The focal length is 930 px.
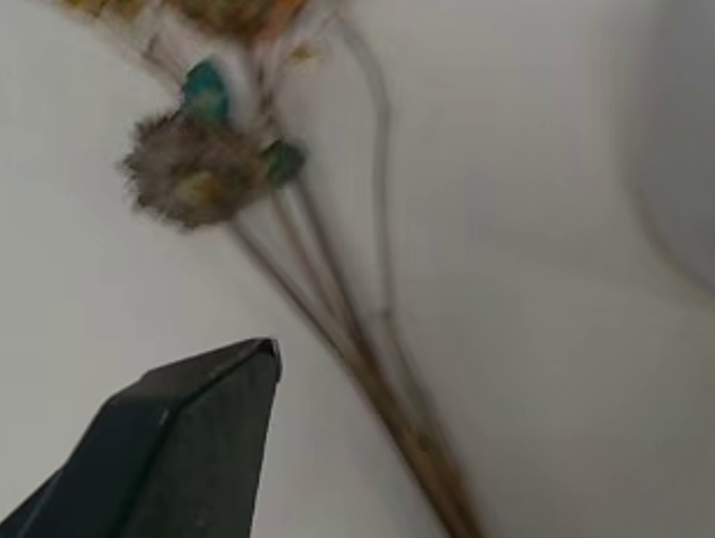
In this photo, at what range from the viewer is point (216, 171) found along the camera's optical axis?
0.226 metres

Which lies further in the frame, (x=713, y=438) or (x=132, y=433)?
(x=713, y=438)

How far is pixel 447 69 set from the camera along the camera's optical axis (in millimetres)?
235

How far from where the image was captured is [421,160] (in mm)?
224

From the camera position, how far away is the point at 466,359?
0.199 metres

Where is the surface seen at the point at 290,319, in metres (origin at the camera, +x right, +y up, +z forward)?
(-0.014, -0.011, 0.209)

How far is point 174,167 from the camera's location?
0.228 metres

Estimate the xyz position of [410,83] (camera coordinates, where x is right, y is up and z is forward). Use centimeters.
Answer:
(1.4, 4.7, 23.5)

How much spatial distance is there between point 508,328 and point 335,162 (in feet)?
0.196

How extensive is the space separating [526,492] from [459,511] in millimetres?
14

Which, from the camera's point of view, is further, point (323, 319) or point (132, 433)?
point (323, 319)

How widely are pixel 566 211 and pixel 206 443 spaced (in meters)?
0.147

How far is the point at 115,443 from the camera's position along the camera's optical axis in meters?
0.075

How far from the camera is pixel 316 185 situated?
0.735ft

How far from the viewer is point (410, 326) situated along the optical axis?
20.4 centimetres

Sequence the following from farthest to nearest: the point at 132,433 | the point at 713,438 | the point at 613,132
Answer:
the point at 613,132, the point at 713,438, the point at 132,433

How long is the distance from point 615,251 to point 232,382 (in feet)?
0.450

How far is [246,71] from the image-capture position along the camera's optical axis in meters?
0.240

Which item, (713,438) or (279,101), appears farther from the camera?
(279,101)

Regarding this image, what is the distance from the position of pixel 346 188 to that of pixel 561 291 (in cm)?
5.7

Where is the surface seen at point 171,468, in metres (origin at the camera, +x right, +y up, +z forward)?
(-0.014, -0.016, 0.075)

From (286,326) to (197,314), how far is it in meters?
0.020

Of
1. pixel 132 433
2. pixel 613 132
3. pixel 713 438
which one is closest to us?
pixel 132 433
